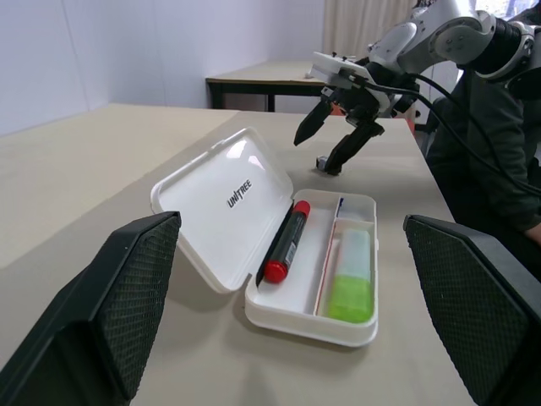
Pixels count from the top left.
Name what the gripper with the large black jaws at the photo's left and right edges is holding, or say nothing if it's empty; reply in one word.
Nothing
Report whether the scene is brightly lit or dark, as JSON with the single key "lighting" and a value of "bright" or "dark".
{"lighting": "bright"}
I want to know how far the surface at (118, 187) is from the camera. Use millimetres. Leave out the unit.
428
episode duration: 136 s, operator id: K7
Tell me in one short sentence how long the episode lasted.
The episode lasted 136 seconds.
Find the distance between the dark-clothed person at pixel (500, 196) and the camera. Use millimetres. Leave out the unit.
795
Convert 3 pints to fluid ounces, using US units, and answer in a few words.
48 US fluid ounces
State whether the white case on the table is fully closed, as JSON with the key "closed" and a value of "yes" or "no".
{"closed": "no"}
